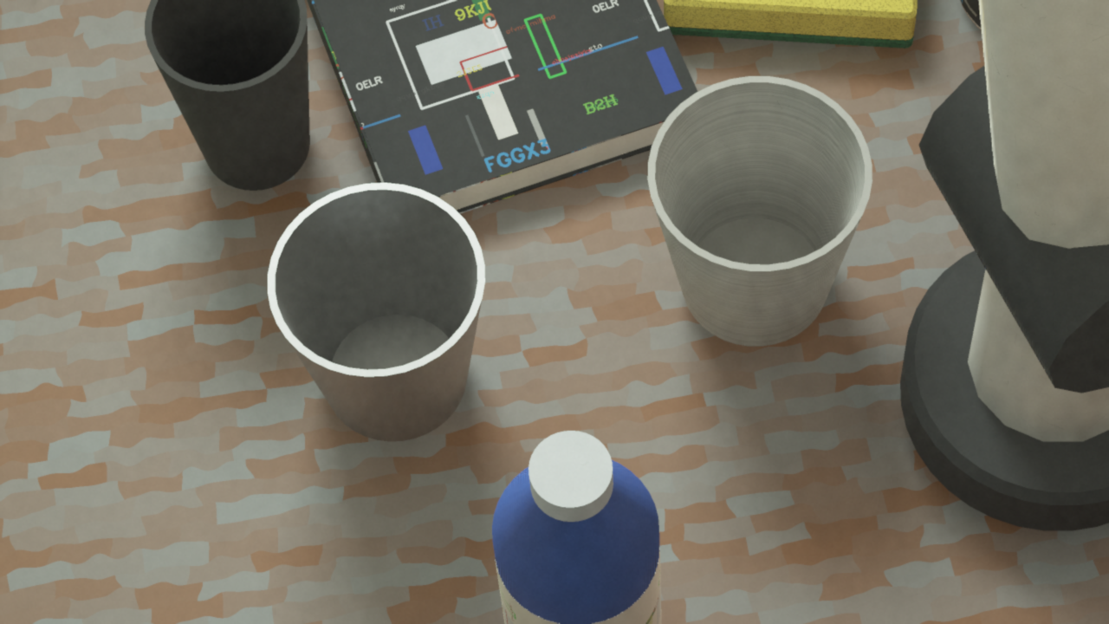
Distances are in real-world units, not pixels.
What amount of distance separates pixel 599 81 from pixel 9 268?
27.4cm

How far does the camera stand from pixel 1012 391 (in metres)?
1.20

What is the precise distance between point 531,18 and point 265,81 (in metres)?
0.15

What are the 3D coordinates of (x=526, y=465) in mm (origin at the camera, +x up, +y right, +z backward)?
(-65, -12, -1266)

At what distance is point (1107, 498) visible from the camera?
3.986ft

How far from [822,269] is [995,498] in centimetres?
11.9

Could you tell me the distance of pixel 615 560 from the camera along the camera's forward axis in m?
1.09

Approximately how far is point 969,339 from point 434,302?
22.8 centimetres

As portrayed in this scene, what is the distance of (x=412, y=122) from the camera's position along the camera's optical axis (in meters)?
1.32

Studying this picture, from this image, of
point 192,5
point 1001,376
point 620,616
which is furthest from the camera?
point 192,5

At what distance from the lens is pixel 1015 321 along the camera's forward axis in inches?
45.43

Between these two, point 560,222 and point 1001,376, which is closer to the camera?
point 1001,376

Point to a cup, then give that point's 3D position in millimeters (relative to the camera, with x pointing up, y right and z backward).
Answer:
[381, 305], at (3, -75, -1290)

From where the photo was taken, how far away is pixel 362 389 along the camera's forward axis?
120.4 cm

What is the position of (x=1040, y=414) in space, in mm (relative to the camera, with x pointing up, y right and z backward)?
(-41, 196, -1205)

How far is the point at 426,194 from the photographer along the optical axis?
122.2 centimetres

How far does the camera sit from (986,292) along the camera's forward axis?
117.5 centimetres

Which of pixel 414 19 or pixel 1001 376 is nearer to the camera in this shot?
pixel 1001 376
